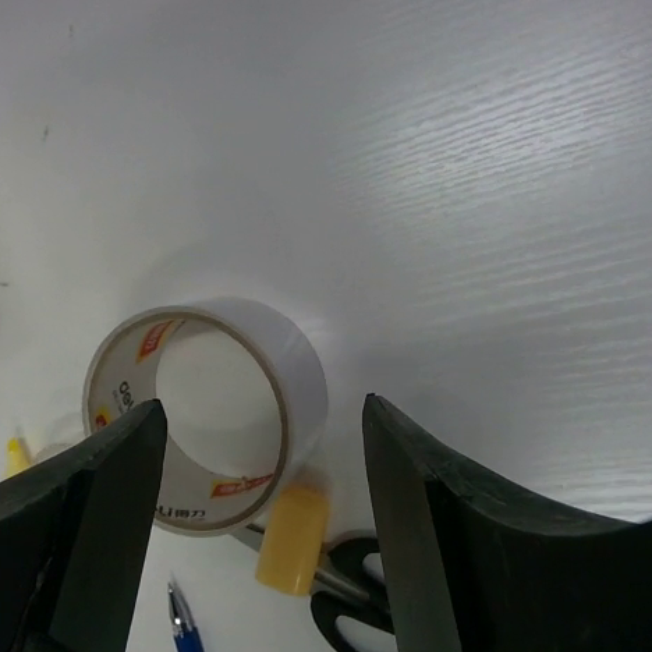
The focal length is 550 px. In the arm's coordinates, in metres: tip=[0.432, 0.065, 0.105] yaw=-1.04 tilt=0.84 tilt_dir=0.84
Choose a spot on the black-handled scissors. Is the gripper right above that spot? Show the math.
Black-handled scissors: pixel (346, 591)
Going straight down, the gripper lands at: (335, 369)
Offset right in the image ≈ 0.004 m
Offset up in the image ≈ -0.095 m
Image right, in the arm's axes = (cos(yaw), sin(yaw)) = (cos(-1.04), sin(-1.04)) = (0.506, -0.862)
Image up, in the arm's axes = (-sin(yaw), cos(yaw)) = (0.862, 0.506)
Move = offset right * image right + offset up * image up = 0.004 * (0.506, -0.862) + (-0.095) * (0.862, 0.506) = (-0.080, -0.052) m
New position = tip + move = (0.432, 0.065) + (-0.080, -0.052) = (0.352, 0.013) m
Distance to move = sqrt((-0.080)^2 + (-0.052)^2) = 0.095 m
Lined up (within 0.02 m)? 0.095 >= 0.02, so no
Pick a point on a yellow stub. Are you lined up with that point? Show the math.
Yellow stub: pixel (297, 525)
Going straight down, the gripper lands at: (335, 369)
Offset right in the image ≈ -0.012 m
Offset up in the image ≈ -0.062 m
Image right, in the arm's axes = (cos(yaw), sin(yaw)) = (cos(-1.04), sin(-1.04)) = (0.506, -0.862)
Image up, in the arm's axes = (-sin(yaw), cos(yaw)) = (0.862, 0.506)
Move = offset right * image right + offset up * image up = -0.012 * (0.506, -0.862) + (-0.062) * (0.862, 0.506) = (-0.060, -0.021) m
New position = tip + move = (0.432, 0.065) + (-0.060, -0.021) = (0.372, 0.044) m
Distance to move = sqrt((-0.060)^2 + (-0.021)^2) = 0.064 m
Lined up (within 0.02 m)? 0.064 >= 0.02, so no
